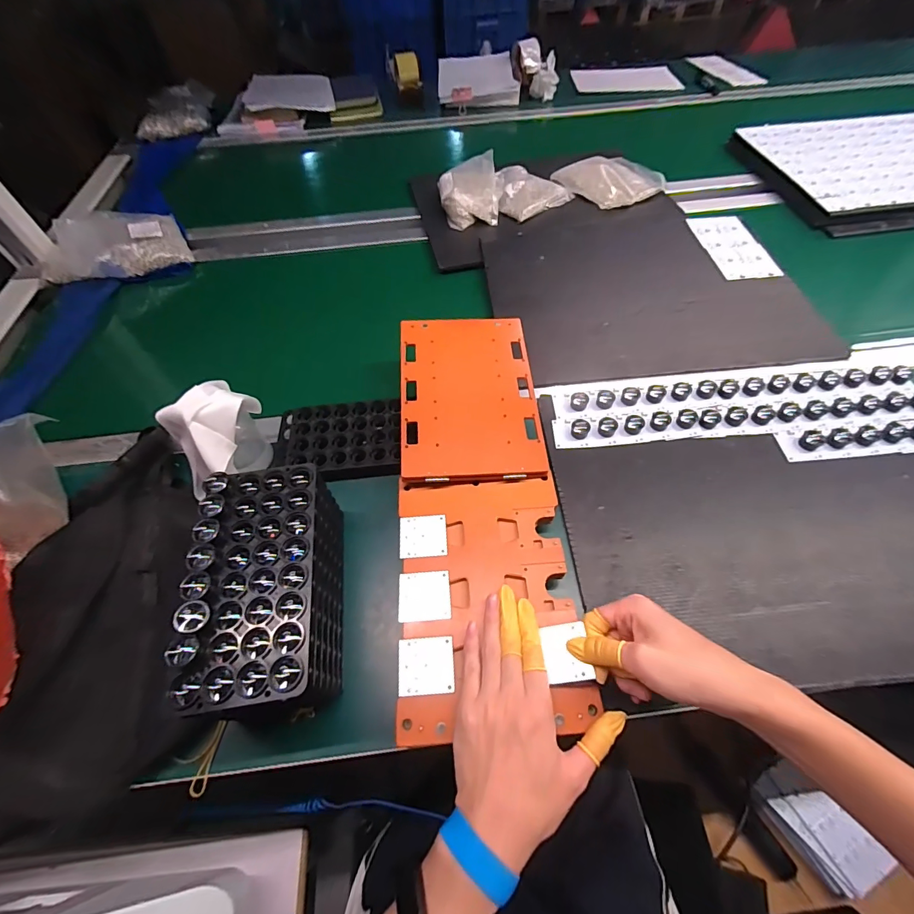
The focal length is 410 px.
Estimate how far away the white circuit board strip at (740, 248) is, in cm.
71.9
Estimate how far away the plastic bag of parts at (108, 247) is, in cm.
76.7
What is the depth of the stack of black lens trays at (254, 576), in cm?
36.9
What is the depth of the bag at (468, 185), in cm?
81.0
